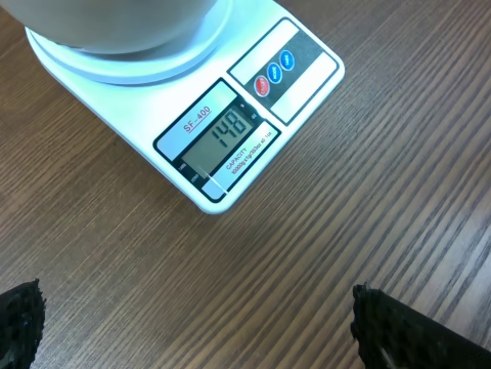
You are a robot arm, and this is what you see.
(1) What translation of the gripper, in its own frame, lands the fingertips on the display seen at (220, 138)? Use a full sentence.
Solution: From the current fingertip position, the display seen at (220, 138) is reached by moving 1.0cm to the right, 0.5cm up and 13.4cm forward.
